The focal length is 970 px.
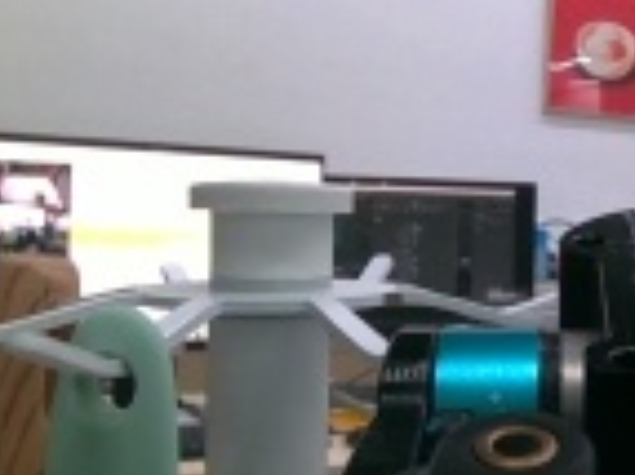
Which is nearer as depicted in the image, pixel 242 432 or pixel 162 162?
pixel 242 432

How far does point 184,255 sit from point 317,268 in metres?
1.655

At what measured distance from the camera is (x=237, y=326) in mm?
151

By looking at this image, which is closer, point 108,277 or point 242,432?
point 242,432

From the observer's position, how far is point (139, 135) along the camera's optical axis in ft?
9.935

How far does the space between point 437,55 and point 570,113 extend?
0.520 metres

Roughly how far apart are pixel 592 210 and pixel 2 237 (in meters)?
2.191

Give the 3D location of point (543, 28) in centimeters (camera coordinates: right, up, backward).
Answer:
(77.8, 72.5, -327.4)

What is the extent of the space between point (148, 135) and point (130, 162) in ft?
4.241

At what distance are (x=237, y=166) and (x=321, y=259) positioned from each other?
1.670 meters

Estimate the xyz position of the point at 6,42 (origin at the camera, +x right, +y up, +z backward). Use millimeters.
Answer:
(-830, 539, -2943)

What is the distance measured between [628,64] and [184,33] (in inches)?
59.35

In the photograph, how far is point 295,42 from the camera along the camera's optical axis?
310.4 cm

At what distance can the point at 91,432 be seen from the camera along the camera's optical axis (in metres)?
0.149

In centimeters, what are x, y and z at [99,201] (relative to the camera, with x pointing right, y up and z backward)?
(-35.0, 5.9, -174.6)

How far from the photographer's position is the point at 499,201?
2.025m

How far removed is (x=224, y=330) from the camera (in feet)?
0.501

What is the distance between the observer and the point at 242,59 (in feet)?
10.084

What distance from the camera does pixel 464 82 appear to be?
3222mm

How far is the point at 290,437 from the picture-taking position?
151mm
